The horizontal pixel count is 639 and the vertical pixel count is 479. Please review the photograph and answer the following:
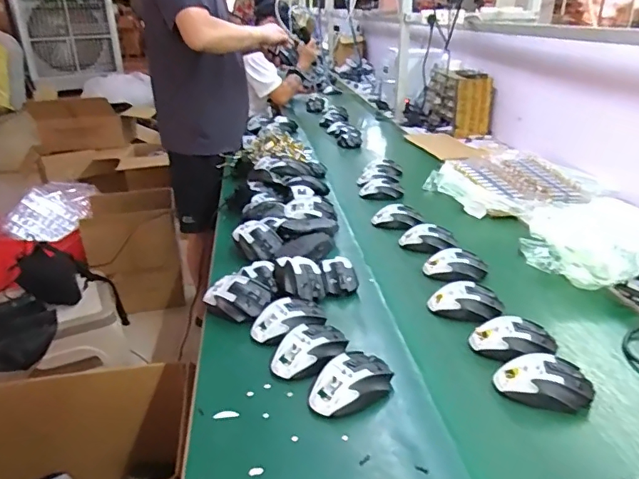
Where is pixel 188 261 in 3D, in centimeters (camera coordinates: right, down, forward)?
(-56.7, 9.4, 217.7)

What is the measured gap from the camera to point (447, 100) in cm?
186.5

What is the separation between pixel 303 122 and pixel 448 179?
1.242 metres

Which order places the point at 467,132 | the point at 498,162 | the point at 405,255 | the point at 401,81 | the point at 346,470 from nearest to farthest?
the point at 346,470 < the point at 405,255 < the point at 498,162 < the point at 467,132 < the point at 401,81

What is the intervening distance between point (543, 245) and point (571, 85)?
3.118 feet

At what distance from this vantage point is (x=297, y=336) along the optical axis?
27.47 inches

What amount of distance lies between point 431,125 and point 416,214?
3.472 feet

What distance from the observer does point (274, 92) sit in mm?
2492

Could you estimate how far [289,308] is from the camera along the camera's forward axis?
0.764 m

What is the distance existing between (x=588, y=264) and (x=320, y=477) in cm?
63.9

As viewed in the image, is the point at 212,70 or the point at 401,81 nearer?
the point at 212,70

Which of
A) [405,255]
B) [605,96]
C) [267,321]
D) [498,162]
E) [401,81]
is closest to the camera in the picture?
[267,321]

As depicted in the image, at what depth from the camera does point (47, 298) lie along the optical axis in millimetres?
1367

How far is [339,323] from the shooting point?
0.786 metres

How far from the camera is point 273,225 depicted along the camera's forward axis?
41.97 inches

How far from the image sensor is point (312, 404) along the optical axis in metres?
0.619

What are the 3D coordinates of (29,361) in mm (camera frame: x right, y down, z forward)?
(-686, 288, 1189)

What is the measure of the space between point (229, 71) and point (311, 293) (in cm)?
105.6

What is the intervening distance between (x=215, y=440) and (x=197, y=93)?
1248mm

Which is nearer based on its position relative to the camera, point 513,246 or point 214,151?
point 513,246

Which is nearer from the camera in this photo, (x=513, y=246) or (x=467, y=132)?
(x=513, y=246)

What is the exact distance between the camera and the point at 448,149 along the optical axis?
5.465ft

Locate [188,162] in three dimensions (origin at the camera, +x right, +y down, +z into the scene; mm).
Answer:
(-483, -286, 1857)
